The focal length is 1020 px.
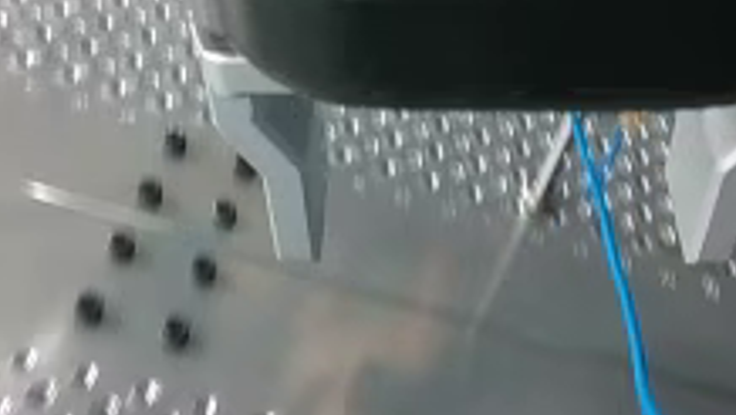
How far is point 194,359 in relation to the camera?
0.358 meters

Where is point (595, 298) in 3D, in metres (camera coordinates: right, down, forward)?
(0.094, 0.038, 0.422)

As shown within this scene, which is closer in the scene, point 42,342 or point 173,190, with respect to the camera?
point 42,342

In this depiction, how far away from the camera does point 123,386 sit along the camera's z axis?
1.130 feet

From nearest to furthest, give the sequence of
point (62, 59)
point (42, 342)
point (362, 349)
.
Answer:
point (42, 342) < point (362, 349) < point (62, 59)

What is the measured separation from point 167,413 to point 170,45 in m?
0.195

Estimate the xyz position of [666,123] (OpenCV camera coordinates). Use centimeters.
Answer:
(15.3, -4.3, 51.8)

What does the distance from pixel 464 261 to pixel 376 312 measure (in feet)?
0.163

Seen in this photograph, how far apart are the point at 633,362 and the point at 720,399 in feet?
0.120

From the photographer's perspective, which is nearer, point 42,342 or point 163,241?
point 42,342

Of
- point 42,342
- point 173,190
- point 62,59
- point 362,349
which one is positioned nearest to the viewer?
point 42,342

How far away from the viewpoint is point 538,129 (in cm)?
49.1

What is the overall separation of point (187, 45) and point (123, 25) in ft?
0.100

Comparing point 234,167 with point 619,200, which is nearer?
point 234,167

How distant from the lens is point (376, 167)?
1.467 ft

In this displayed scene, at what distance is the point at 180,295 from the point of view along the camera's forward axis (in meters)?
0.375

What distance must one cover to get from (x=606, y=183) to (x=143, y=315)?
0.732 feet

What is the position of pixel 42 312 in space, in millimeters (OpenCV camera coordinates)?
(-111, 35, 358)

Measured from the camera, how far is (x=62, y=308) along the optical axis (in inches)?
14.20

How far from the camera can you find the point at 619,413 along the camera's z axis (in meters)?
0.382

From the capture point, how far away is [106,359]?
1.148 feet

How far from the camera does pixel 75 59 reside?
45.2 cm

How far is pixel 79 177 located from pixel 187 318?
0.079 meters
